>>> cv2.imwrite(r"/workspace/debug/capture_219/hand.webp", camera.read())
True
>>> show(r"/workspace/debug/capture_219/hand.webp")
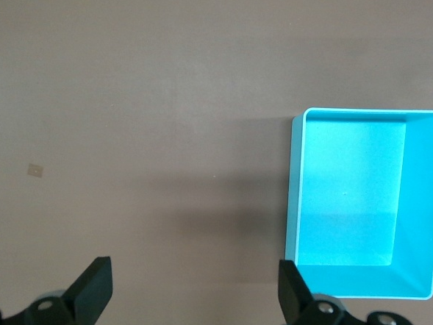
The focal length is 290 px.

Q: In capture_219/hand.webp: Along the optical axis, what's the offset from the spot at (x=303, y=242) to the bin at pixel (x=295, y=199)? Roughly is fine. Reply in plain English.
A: -9 centimeters.
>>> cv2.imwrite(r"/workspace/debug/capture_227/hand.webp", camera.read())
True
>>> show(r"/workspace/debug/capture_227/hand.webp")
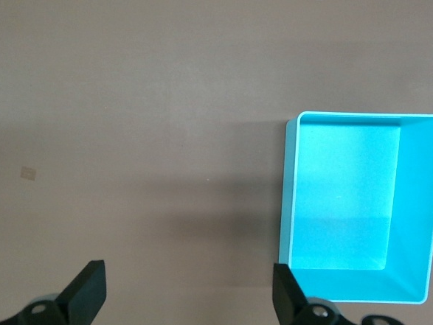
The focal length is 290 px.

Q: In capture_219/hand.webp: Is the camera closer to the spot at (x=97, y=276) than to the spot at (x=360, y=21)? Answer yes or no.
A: Yes
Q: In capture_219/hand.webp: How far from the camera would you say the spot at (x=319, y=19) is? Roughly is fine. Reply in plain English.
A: Roughly 53 centimeters.
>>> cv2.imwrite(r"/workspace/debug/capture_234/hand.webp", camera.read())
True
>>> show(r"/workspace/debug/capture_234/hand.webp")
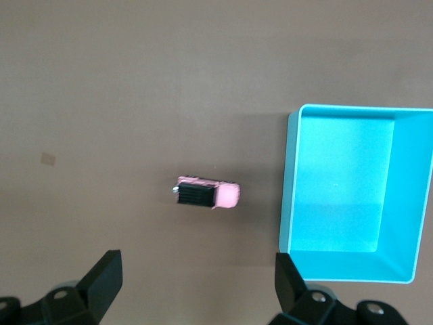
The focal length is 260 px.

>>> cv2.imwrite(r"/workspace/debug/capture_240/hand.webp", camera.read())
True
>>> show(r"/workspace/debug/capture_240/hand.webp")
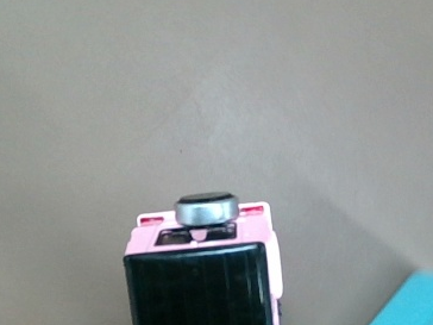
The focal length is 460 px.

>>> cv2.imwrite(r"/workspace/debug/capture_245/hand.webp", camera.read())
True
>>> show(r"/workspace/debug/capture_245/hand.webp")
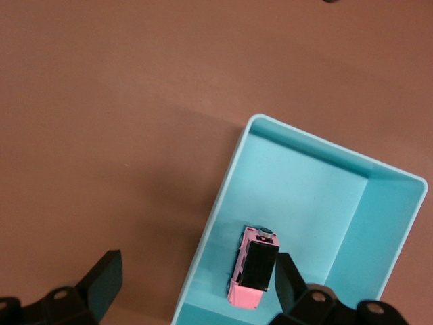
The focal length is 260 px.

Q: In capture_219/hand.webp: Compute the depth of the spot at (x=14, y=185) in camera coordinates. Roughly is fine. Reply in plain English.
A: It's roughly 56 centimeters from the lens.
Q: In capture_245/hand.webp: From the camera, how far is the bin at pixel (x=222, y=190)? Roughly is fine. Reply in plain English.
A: 31 centimeters or so.
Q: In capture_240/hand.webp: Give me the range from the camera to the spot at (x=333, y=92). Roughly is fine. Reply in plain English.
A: About 36 centimeters from the camera.
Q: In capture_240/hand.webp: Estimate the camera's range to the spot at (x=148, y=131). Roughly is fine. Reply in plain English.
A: It's about 36 centimeters away.
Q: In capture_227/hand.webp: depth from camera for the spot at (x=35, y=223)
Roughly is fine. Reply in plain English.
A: Estimated at 56 centimeters.
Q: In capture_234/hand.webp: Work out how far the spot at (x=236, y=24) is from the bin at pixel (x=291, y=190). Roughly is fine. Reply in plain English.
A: Straight line: 34 centimeters.
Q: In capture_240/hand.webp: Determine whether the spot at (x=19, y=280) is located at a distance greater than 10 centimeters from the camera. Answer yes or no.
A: Yes
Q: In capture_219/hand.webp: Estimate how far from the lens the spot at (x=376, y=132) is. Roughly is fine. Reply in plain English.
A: I'd estimate 55 centimeters.
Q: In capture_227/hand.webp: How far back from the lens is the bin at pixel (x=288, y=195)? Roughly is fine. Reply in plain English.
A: I'd estimate 51 centimeters.
